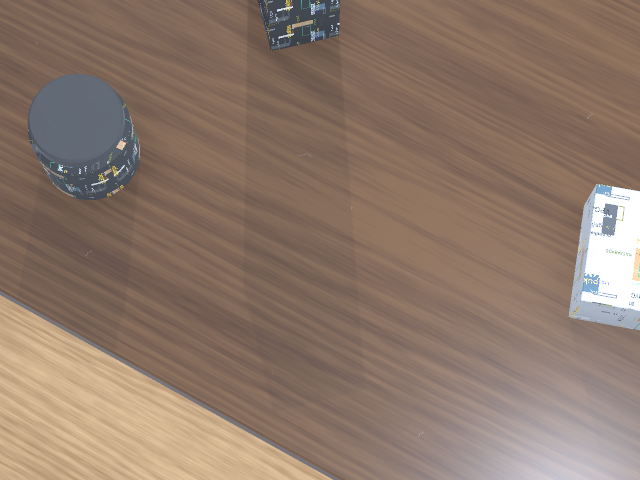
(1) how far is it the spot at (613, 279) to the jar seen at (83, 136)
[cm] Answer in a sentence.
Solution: From the spot at (613, 279) to the jar seen at (83, 136) it is 45.4 centimeters.
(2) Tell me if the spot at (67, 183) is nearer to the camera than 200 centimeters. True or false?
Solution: true
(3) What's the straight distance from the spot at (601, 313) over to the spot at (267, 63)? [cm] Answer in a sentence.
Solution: Taking depth into account, the spot at (601, 313) and the spot at (267, 63) are 37.6 centimeters apart.
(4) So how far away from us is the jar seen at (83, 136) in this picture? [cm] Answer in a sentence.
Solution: By my estimate, the jar seen at (83, 136) is 115.2 centimeters from the camera.
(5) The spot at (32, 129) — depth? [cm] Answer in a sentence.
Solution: The picture puts the spot at (32, 129) at a depth of 115.4 centimeters.
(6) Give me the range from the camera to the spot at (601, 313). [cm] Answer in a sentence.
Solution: The camera is separated from the spot at (601, 313) by 117.4 centimeters.
